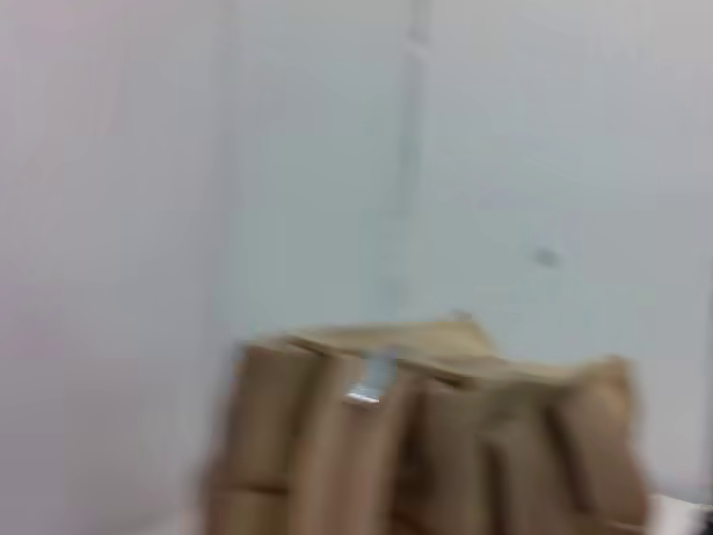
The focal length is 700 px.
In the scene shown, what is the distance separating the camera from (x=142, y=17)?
56.8 cm

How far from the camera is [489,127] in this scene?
93.8 cm

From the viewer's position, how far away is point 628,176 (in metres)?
0.878

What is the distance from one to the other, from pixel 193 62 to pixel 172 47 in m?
0.028

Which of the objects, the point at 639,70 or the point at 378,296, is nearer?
the point at 639,70

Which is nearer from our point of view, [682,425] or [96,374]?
[96,374]

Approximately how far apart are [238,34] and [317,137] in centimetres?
17.2

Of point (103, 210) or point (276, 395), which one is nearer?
point (276, 395)

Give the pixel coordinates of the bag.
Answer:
(453,453)

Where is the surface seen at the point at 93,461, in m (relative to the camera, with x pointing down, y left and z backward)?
(0.158, 0.215, -0.580)

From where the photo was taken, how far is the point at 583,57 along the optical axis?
0.886m

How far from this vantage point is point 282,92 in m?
0.746

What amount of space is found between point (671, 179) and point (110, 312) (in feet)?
2.168

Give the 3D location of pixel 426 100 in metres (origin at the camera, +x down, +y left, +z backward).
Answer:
(-0.230, -0.095, -0.972)

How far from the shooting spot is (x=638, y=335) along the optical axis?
88.8cm

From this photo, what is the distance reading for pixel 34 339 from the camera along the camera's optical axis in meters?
0.518

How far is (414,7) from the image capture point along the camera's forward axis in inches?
38.16

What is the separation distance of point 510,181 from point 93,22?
57.2cm
